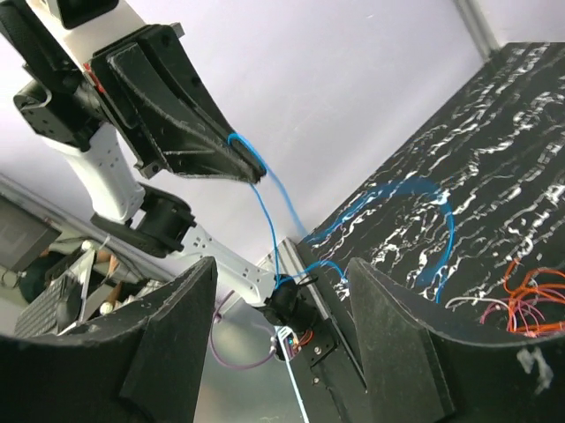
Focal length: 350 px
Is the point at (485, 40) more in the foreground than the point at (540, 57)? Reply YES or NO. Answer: NO.
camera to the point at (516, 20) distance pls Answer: Around 76.9 cm.
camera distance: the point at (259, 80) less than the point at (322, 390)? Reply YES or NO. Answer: NO.
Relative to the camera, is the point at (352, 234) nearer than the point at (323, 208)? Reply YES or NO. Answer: YES.
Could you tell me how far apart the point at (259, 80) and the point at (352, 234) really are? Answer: Around 41.8 cm.
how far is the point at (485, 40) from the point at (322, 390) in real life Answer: Around 90.7 cm.
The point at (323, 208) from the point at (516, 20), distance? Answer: Around 62.0 cm.
